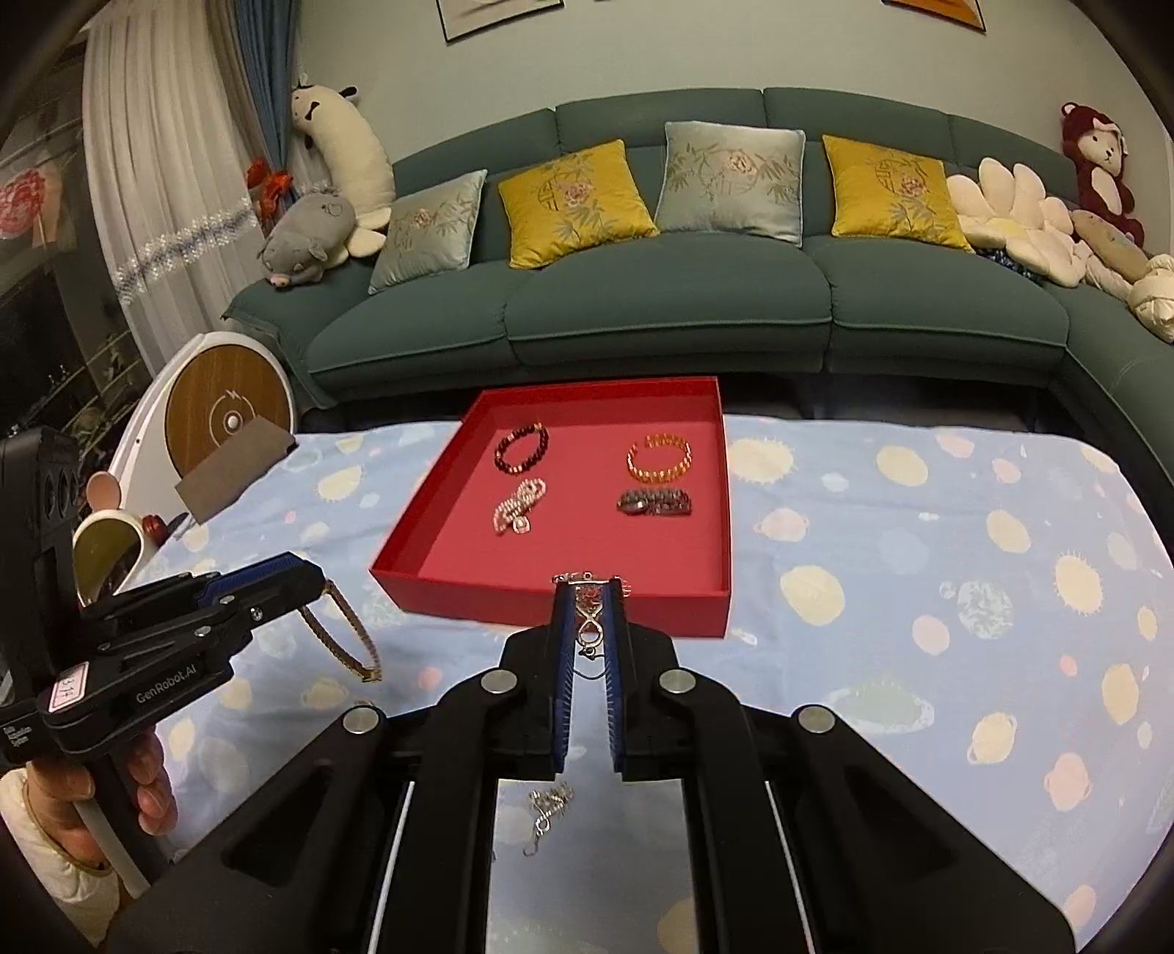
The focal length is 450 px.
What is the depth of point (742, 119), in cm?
103.6
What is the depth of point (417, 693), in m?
0.259
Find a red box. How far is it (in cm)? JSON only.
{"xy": [442, 561], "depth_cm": 34.9}
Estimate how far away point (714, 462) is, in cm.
38.1
